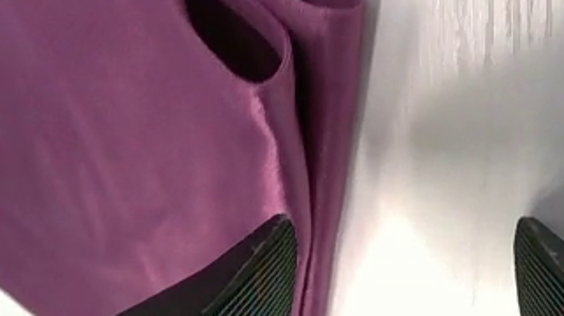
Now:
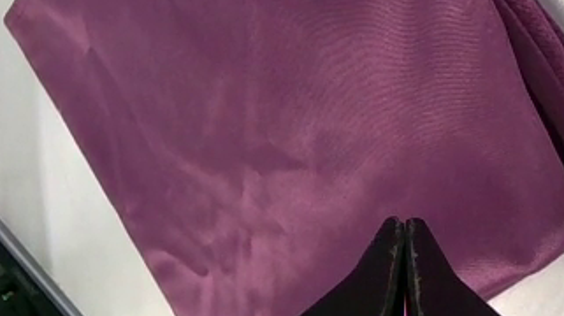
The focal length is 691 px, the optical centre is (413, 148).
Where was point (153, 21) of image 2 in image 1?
out of view
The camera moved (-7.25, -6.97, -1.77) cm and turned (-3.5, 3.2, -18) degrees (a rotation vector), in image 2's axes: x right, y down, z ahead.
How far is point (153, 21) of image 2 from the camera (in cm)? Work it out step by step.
Match in image 1: out of view, so can't triangulate
Depth ≈ 27.9 cm
